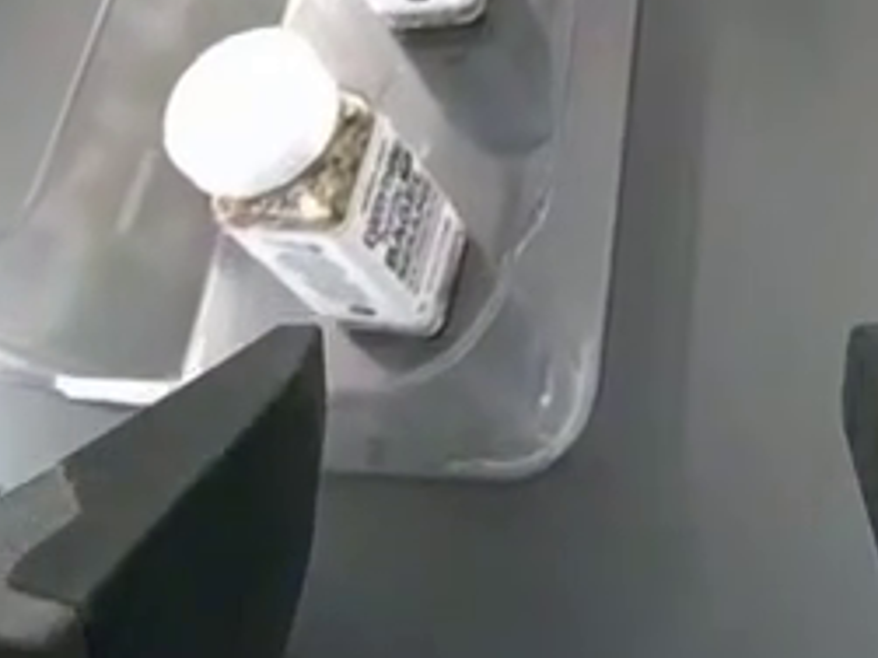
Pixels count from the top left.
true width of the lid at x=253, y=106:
46 millimetres
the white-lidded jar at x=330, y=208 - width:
52 millimetres
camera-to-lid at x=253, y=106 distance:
293 millimetres
